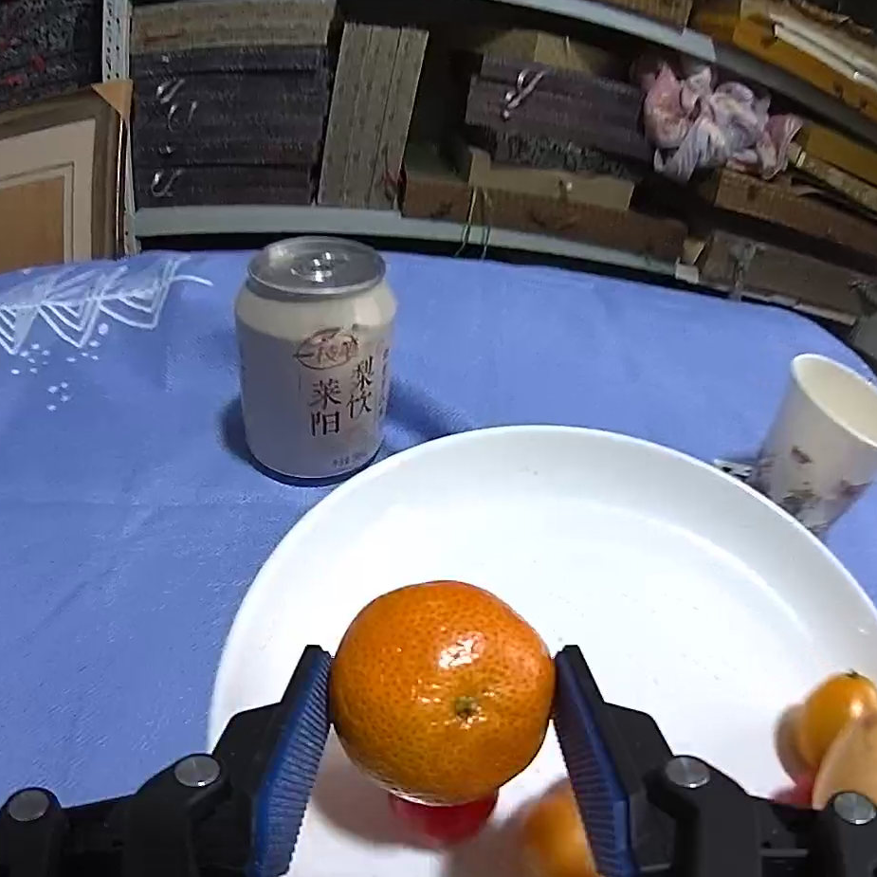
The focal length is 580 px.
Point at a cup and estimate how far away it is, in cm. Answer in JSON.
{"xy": [835, 434], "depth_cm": 20.9}
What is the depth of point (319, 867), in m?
0.13
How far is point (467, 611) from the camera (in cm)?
11.0
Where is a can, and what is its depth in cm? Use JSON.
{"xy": [314, 314], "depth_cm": 19.6}
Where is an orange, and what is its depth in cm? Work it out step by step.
Position in the image: (440, 673)
Edges: (334, 663), (548, 720)
Apparent size = √((548 - 334)² + (720 - 663)²) = 221 px
Physical size ≈ 4.2 cm
Depth = focal length × physical size / apparent size = 580 × 4.2 / 221 = 11.0 cm
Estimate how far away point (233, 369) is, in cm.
28.8
